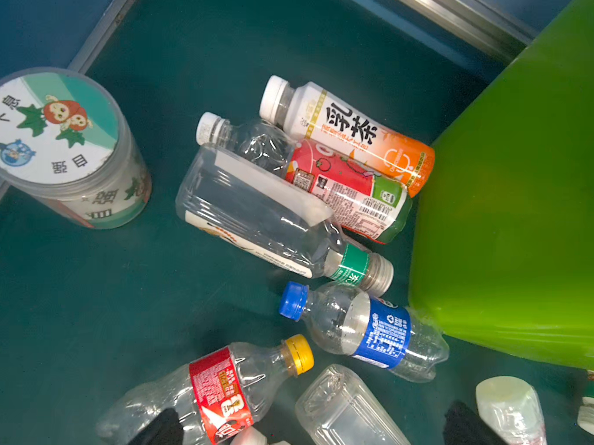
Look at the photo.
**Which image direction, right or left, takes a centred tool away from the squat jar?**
Right

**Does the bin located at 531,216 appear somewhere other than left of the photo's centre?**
Yes

